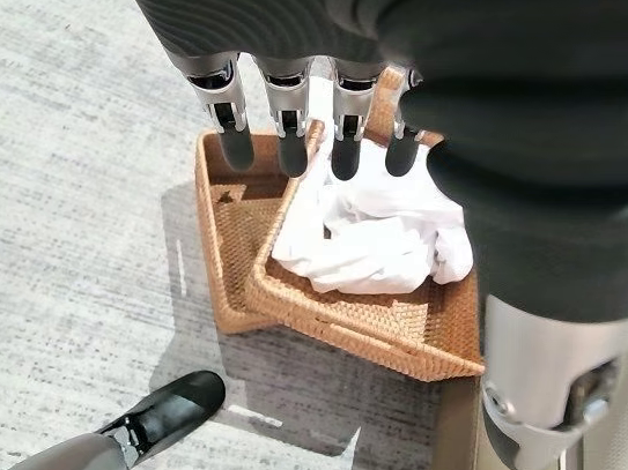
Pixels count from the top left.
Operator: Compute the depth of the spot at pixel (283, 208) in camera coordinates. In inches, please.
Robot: 14.6 inches
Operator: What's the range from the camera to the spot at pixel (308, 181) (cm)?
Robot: 48.2 centimeters
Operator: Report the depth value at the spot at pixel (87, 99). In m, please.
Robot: 0.617 meters
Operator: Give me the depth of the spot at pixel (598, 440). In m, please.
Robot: 0.337 meters
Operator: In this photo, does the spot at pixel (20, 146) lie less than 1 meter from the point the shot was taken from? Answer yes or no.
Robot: Yes
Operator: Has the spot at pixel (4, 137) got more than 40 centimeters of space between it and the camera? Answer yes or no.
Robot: Yes
